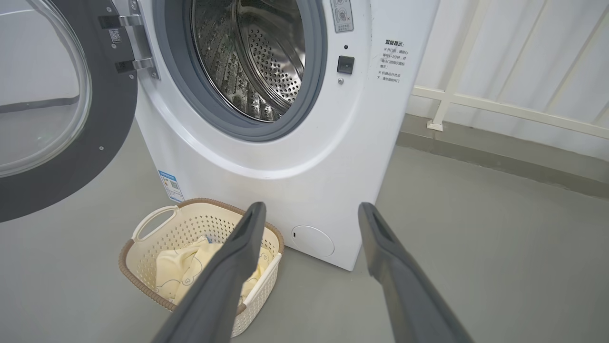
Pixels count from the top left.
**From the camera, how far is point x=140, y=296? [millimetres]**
About 487 mm.

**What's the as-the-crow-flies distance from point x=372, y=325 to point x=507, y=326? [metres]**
Somewhere around 0.295 m.

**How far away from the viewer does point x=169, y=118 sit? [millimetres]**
That's 507 mm.

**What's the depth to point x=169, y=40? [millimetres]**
416 mm from the camera.

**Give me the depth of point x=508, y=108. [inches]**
I'd say 36.1 in.

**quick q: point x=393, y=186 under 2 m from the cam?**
yes

